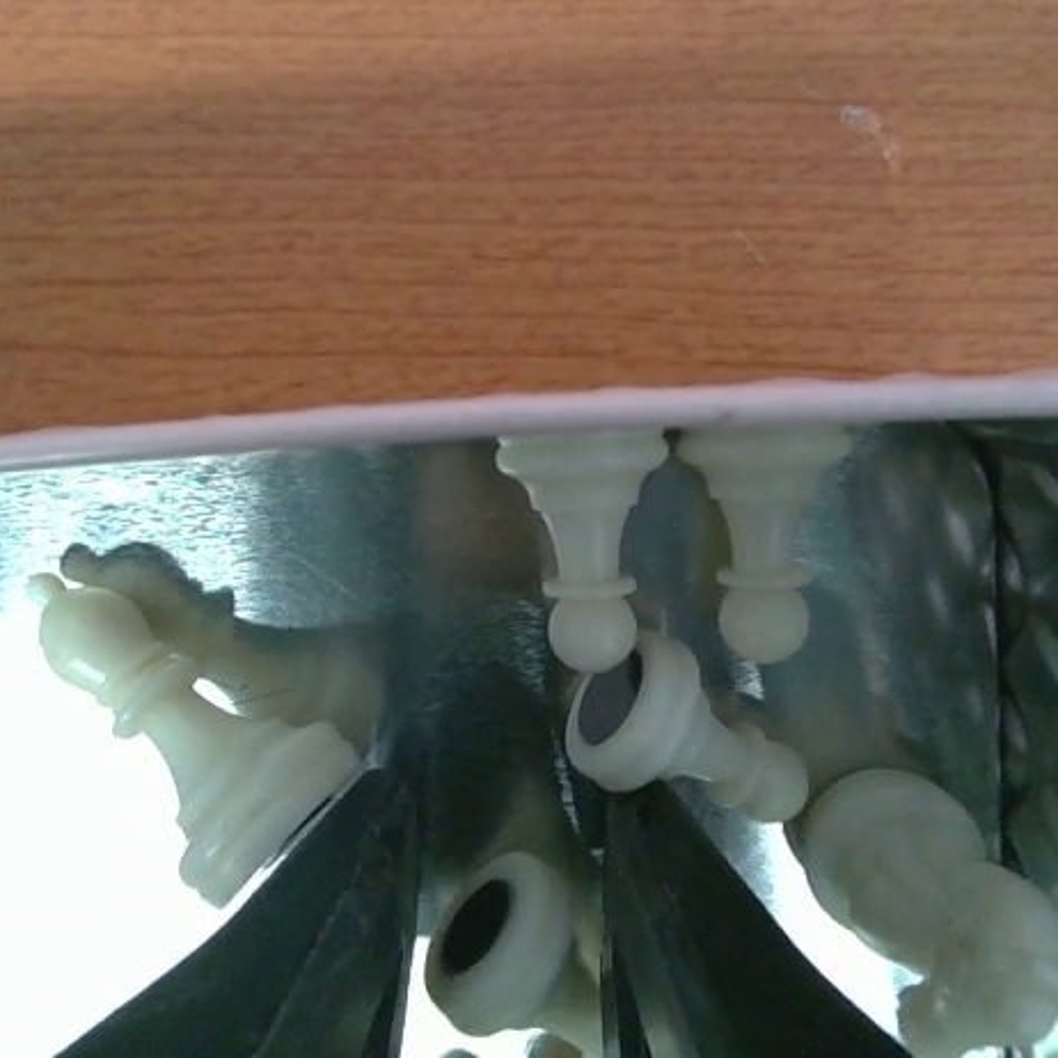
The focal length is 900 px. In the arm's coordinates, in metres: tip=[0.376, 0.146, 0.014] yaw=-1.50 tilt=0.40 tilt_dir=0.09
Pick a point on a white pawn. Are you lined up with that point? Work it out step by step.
White pawn: at (250, 777)
Going straight down, the gripper lands at: (521, 803)
Offset right in the image ~ -0.026 m
Offset up in the image ~ 0.007 m
Image right, in the arm's axes = (cos(yaw), sin(yaw)) = (cos(-1.50), sin(-1.50)) = (0.071, -0.997)
Image up, in the arm's axes = (-sin(yaw), cos(yaw)) = (0.997, 0.071)
Move = offset right * image right + offset up * image up = -0.026 * (0.071, -0.997) + 0.007 * (0.997, 0.071) = (0.005, 0.026) m
New position = tip + move = (0.376, 0.146) + (0.005, 0.026) = (0.381, 0.172) m
Length of the move = sqrt(0.005**2 + 0.026**2) = 0.026 m
Lined up (within 0.02 m)? 0.026 >= 0.02, so no
